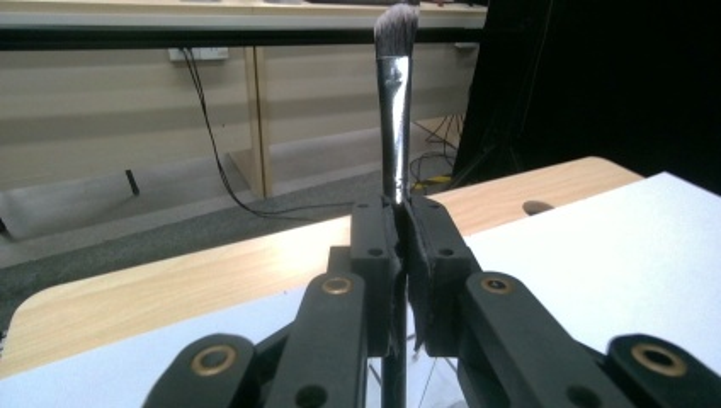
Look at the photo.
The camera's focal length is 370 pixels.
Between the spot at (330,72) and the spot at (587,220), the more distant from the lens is the spot at (330,72).
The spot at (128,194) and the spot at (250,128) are 2 feet apart.
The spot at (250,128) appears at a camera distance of 4 feet.
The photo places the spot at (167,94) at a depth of 4 feet.
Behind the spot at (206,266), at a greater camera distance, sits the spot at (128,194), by 4 feet.
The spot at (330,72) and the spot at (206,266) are 4 feet apart.
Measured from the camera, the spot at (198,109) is 4 feet away.
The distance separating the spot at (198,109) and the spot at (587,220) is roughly 4 feet.
